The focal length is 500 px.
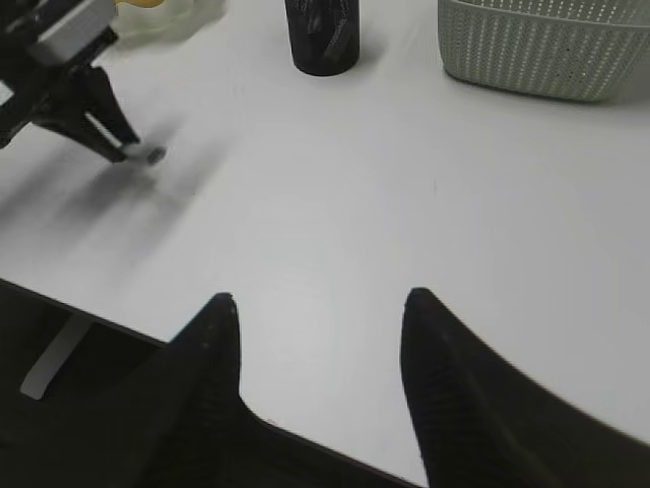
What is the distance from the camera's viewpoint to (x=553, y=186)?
0.415 m

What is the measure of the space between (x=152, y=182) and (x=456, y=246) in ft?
0.899

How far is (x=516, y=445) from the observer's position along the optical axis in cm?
6.3

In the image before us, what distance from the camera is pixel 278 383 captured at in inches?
13.18

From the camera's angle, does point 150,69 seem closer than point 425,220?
No

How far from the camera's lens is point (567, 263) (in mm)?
370

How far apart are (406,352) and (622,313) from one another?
0.971 ft

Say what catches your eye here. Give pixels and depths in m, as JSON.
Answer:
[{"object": "pen holder", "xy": [323, 37], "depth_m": 0.496}, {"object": "basket", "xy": [549, 45], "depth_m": 0.427}, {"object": "eraser", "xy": [143, 155], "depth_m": 0.478}]

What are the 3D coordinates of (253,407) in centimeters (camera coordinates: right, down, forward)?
(-4.8, 11.9, 32.7)

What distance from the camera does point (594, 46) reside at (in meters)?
0.416

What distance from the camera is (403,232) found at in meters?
0.399

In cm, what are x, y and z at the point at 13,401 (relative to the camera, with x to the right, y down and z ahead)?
(-61.9, 34.8, 99.1)

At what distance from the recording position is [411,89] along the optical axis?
0.502 meters

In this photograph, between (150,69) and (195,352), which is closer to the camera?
(195,352)

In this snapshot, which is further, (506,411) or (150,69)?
(150,69)

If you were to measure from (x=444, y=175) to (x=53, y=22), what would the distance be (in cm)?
30.5

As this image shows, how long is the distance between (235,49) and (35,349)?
84.0 cm

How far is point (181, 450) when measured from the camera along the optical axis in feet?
0.244
